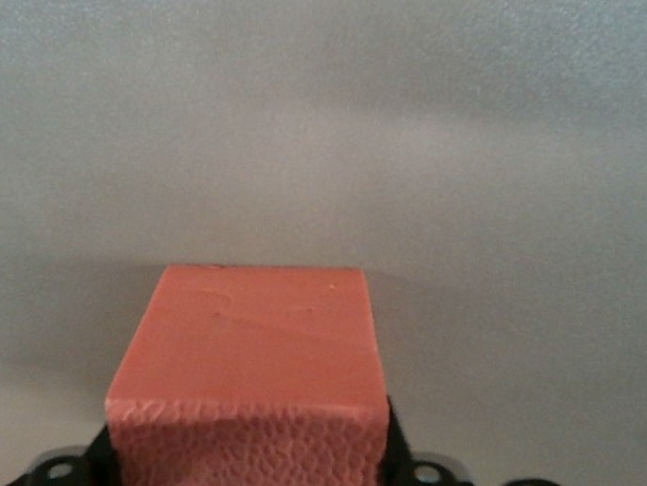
**Which is nearest the camera out of point (526,376) and the orange block at (248,413)?**
The orange block at (248,413).

**Estimate the camera's range to point (53,312).**
0.175m.

**What's the camera's distance to point (580,485)?**
0.207m.

